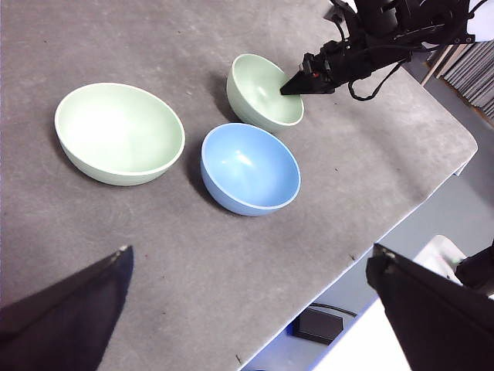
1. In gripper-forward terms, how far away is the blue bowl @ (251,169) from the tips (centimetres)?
36.1cm
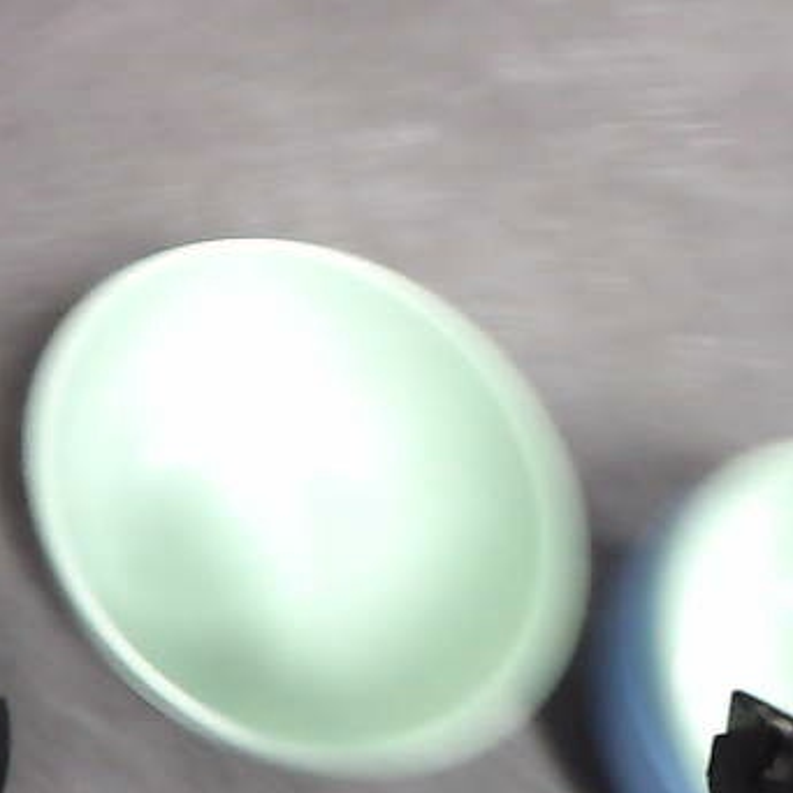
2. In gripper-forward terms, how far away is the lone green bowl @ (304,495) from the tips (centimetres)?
17.8cm
